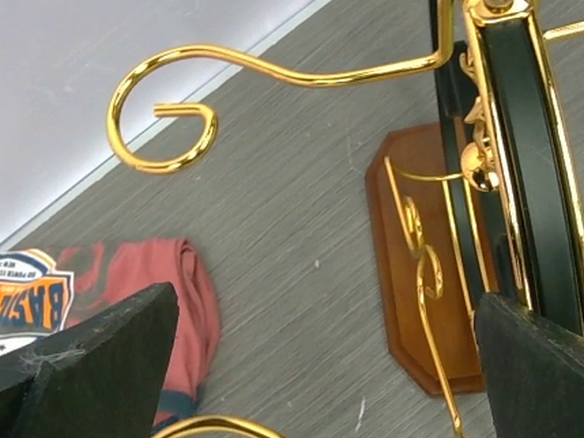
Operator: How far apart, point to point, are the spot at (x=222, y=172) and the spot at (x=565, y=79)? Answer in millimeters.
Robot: roughly 305 millimetres
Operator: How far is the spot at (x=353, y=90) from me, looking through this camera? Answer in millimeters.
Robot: roughly 483 millimetres
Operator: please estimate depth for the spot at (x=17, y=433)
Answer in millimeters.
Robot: roughly 77 millimetres
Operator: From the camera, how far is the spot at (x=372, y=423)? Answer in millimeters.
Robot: roughly 382 millimetres
